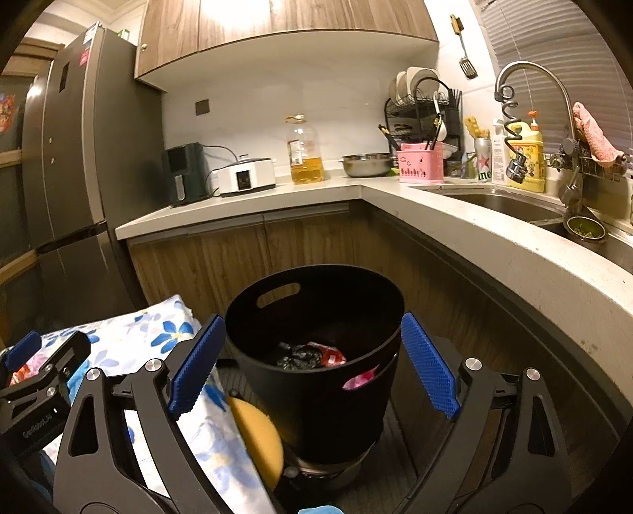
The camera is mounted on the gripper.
Is it point (340,405) or point (451,371) that's farther from the camera? point (340,405)
Who is nearer to the camera, point (389,314) or point (137,136)? point (389,314)
Along the viewing direction, how far away is point (467,212)? 293 mm
Which one's nearer, point (316,387) or point (153,169)? point (316,387)
Compute the norm of the vector from point (389,314) to point (316,387). 164 mm
